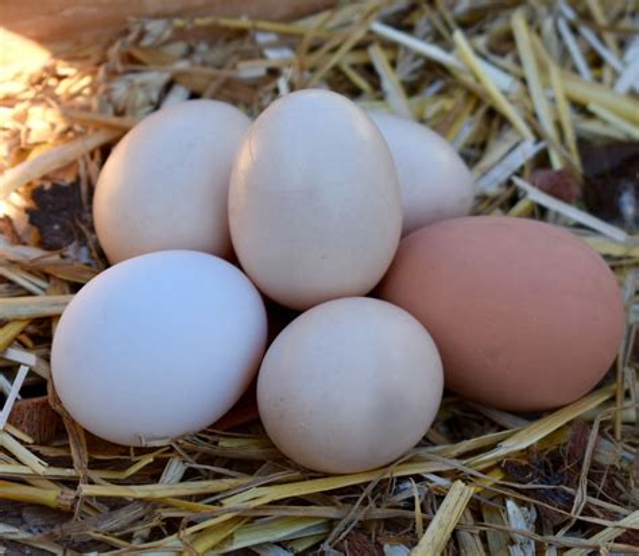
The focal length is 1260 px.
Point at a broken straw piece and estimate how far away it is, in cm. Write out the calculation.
Position in the image: (444, 56)
Endpoints: (371, 26), (519, 87)
Size in pixels = sqrt((519 - 371)^2 + (87 - 26)^2) = 160 px
Real size ≈ 4.9 cm
Distance from the camera = focal length * real size / size in pixels = 1260 * 4.9 / 160 = 38.6 cm
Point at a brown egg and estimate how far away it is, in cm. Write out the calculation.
Position in the image: (511, 308)
Endpoints: (398, 251), (614, 359)
Size in pixels = sqrt((614 - 398)^2 + (359 - 251)^2) = 241 px
Real size ≈ 5.6 cm
Distance from the camera = focal length * real size / size in pixels = 1260 * 5.6 / 241 = 29.3 cm
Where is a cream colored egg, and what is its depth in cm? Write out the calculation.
Position in the image: (313, 200)
Endpoints: (313, 89), (316, 302)
Size in pixels = sqrt((316 - 313)^2 + (302 - 89)^2) = 213 px
Real size ≈ 4.8 cm
Distance from the camera = focal length * real size / size in pixels = 1260 * 4.8 / 213 = 28.4 cm
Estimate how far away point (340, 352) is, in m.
0.275
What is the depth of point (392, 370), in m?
0.275
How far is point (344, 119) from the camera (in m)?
0.283
